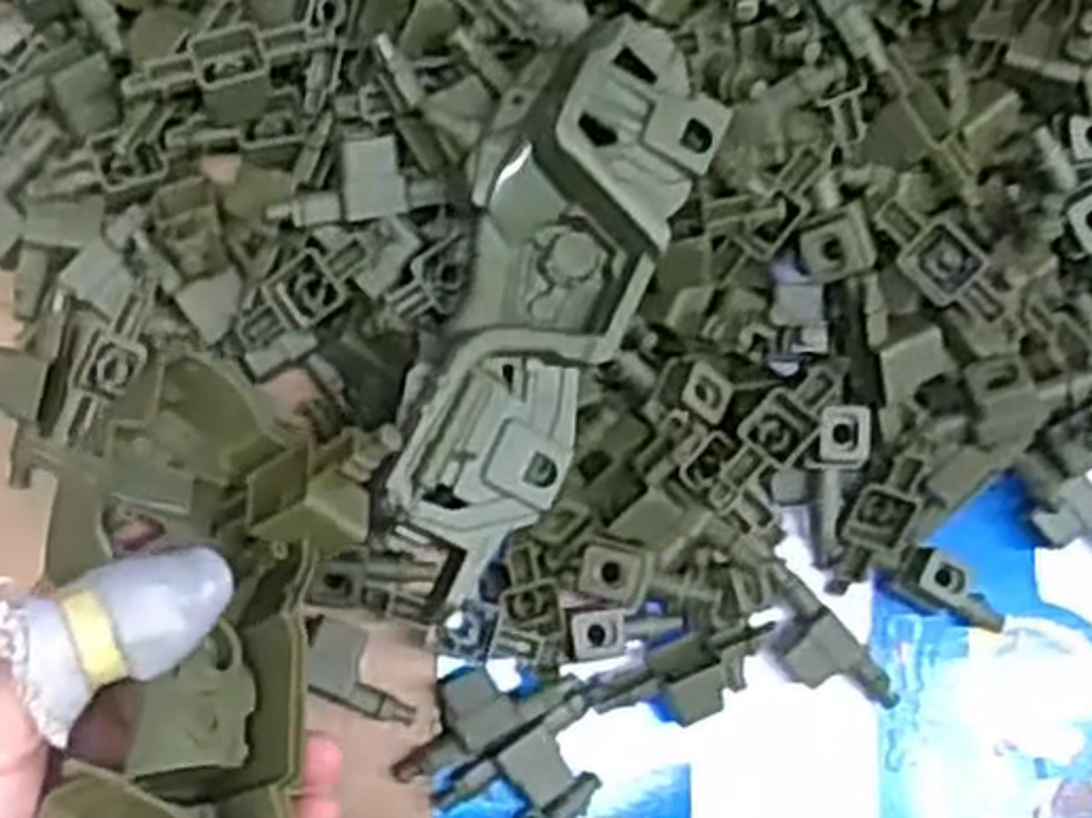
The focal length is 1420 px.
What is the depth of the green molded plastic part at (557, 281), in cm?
42.2
